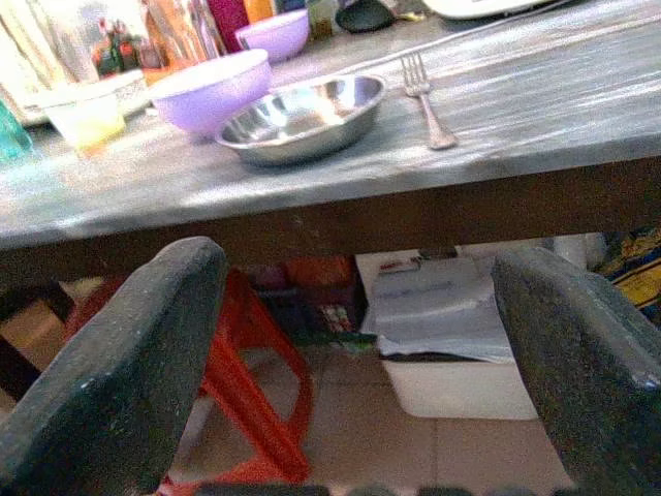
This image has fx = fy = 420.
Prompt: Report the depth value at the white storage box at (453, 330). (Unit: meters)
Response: 0.72 meters

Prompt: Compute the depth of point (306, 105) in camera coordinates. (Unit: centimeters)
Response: 40 centimeters

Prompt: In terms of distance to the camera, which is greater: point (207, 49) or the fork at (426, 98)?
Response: point (207, 49)

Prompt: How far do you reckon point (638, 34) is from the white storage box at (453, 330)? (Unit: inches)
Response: 19 inches

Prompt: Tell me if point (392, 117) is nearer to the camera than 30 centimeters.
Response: no

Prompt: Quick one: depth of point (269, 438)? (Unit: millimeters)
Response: 750 millimeters

